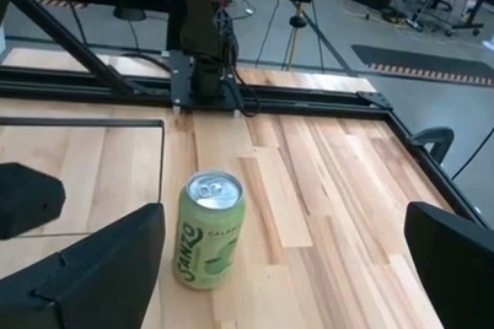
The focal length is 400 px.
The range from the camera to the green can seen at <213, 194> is 37.1 cm.
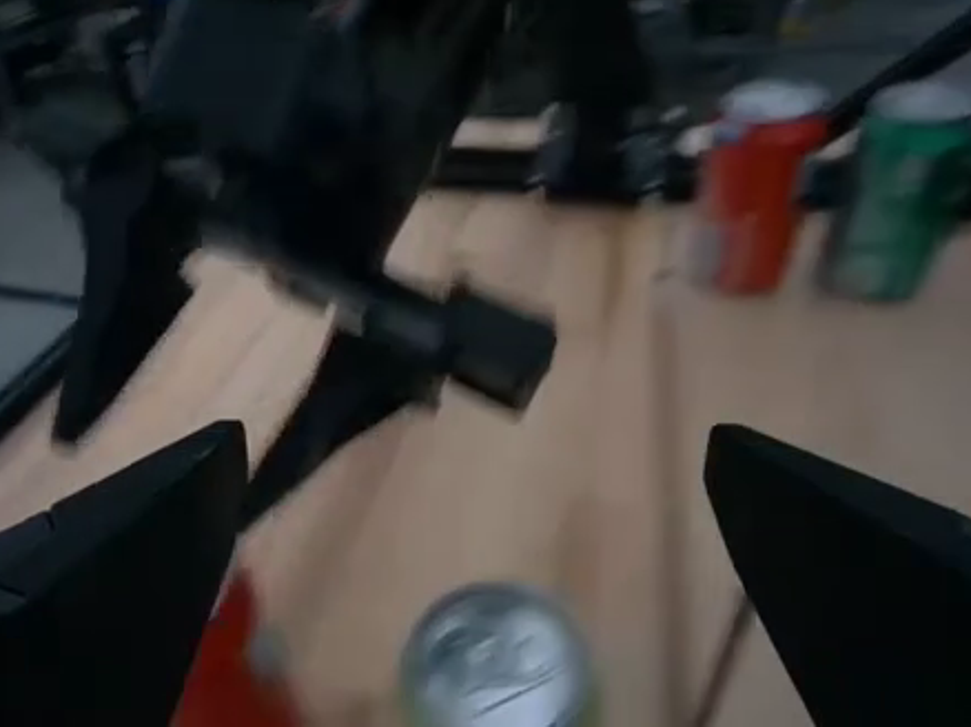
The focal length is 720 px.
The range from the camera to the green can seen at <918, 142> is 39.9 cm.
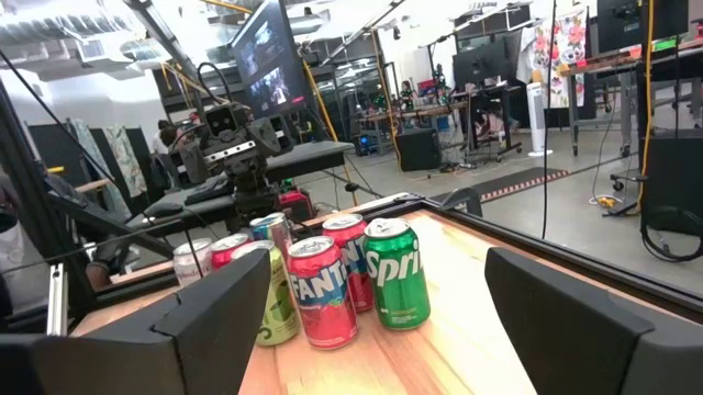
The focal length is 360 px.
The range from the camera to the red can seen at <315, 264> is 38.3 cm.
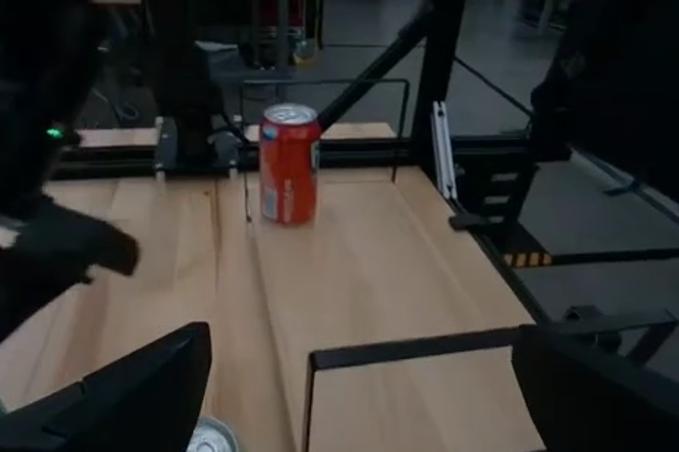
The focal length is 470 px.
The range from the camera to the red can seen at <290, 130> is 48.4 cm.
